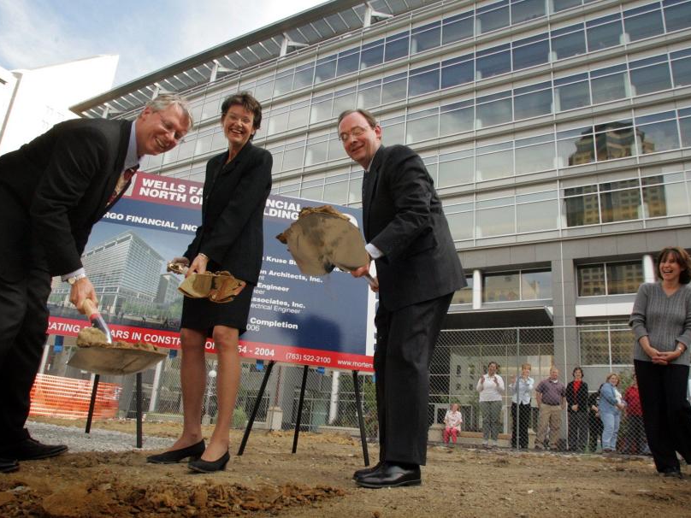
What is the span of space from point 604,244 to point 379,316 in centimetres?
1915

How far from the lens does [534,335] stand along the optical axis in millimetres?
13418

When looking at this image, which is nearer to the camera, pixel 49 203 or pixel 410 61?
pixel 49 203

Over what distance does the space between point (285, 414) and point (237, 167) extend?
1075 cm

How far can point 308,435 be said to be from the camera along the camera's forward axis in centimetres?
921

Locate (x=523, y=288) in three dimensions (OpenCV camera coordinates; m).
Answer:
(7.13, 1.19, 21.02)

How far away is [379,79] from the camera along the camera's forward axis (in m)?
26.5

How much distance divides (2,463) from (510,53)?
25.4 m

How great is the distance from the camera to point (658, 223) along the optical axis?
19.0m

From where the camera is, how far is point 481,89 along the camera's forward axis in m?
23.6

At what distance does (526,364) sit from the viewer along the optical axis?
11004 millimetres

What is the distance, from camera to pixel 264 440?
6.23 metres

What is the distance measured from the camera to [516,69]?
75.8ft

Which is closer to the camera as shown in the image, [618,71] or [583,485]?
[583,485]

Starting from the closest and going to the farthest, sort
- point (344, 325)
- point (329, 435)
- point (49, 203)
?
point (49, 203) → point (344, 325) → point (329, 435)

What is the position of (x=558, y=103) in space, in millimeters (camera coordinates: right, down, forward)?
(8836, -6440, 21813)

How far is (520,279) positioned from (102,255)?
1812cm

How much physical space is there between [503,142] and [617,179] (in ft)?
15.5

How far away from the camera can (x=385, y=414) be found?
289 centimetres

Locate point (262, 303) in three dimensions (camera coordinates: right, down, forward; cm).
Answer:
(-94, 51, 585)

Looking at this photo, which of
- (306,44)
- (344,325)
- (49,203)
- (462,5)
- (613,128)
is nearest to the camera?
(49,203)

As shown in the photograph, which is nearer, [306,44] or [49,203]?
[49,203]

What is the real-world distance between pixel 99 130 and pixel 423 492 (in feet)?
7.03
